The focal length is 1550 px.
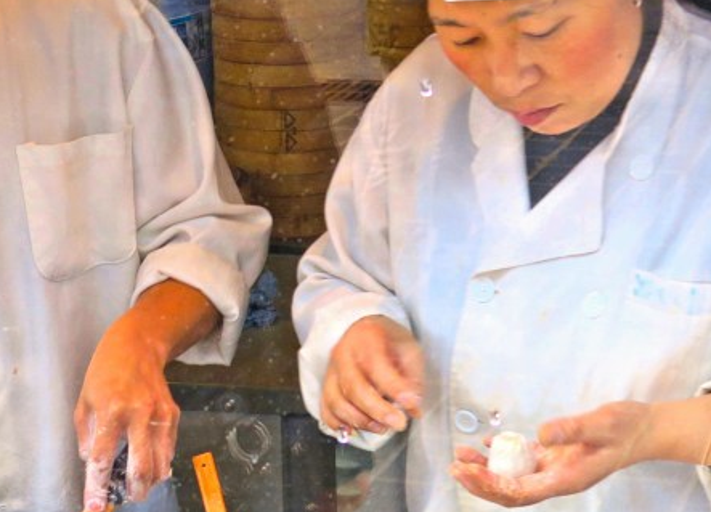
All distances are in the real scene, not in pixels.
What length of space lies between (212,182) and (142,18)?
195mm

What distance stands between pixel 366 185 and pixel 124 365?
355 mm

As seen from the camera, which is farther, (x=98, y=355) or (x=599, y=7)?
(x=98, y=355)

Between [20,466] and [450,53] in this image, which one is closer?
[450,53]

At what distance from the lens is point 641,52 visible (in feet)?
4.77

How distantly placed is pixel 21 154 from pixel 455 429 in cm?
56

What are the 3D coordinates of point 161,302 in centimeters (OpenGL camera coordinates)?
(-22, -5, -174)

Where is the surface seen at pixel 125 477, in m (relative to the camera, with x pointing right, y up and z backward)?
(-0.26, -0.25, -1.75)

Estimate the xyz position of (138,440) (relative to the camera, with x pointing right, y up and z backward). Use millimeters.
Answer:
(-242, -206, -1737)

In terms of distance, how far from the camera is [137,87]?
171 cm

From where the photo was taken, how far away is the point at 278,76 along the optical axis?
1.63m

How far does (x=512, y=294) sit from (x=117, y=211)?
48 cm

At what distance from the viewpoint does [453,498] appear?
1631 mm

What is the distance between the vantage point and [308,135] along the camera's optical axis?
1.63 m

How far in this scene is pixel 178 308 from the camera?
174cm

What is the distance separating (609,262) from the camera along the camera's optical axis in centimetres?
149

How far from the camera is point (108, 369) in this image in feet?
5.69

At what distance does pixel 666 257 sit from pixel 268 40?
471 millimetres

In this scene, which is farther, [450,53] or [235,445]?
[235,445]

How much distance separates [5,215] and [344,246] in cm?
38

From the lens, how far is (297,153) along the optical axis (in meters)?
1.65
